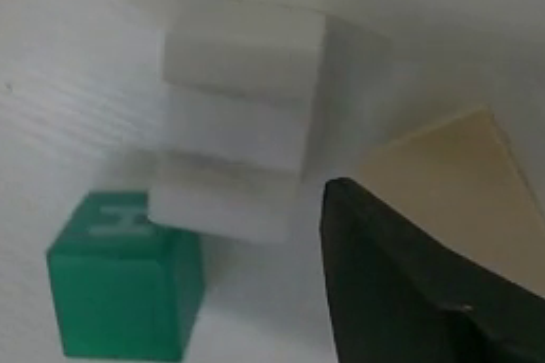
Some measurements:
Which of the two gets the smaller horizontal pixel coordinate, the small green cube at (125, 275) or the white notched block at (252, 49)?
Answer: The small green cube
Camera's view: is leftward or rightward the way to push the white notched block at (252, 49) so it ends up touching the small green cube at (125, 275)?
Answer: Leftward
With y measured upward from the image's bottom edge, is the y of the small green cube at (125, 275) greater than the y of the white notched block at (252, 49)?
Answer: No
